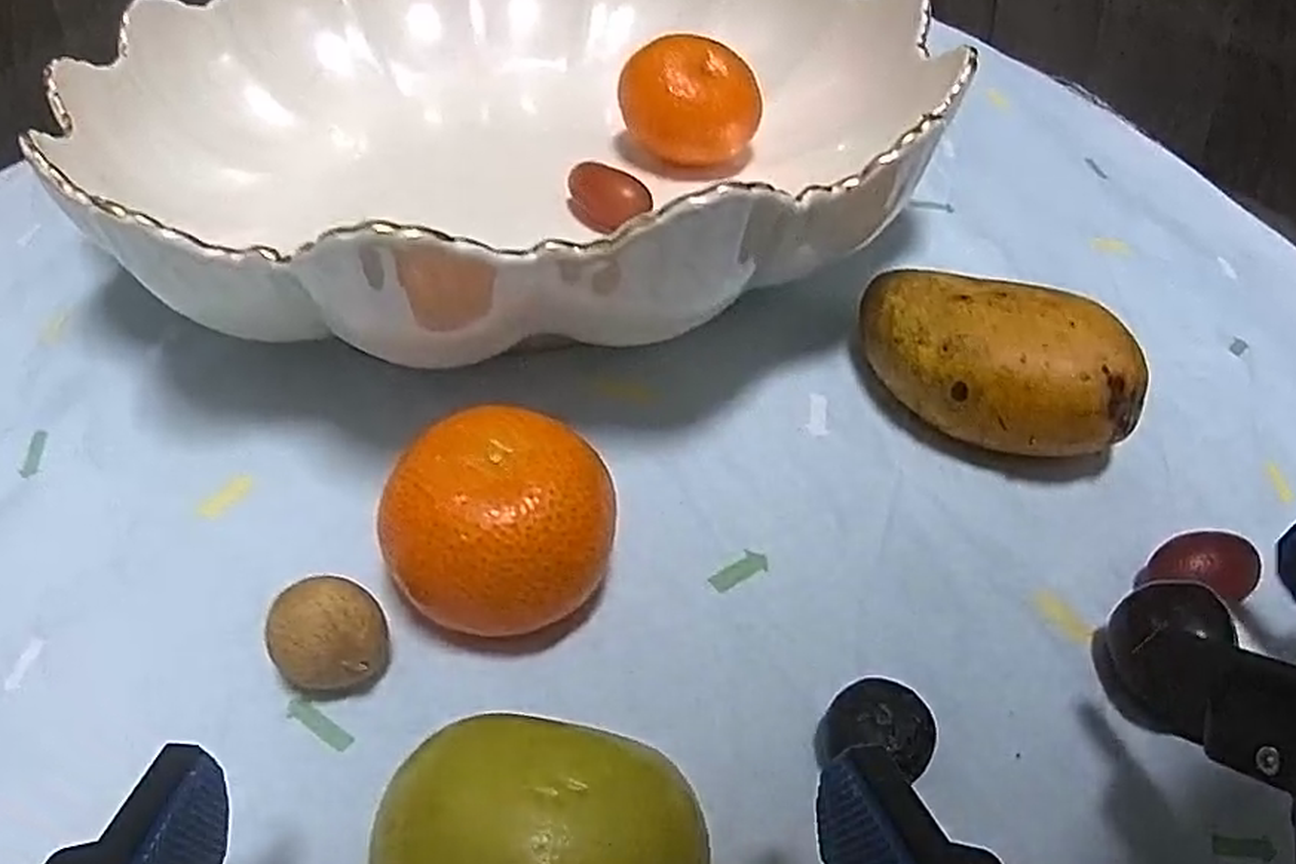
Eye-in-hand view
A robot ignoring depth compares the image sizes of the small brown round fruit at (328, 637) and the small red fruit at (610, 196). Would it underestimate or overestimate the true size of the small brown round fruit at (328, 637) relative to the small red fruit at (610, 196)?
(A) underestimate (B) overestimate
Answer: (B)
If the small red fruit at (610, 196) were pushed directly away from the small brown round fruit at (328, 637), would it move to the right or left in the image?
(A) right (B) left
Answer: (A)
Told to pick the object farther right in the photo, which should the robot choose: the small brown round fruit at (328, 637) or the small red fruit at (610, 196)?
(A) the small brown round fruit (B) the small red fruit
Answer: (B)
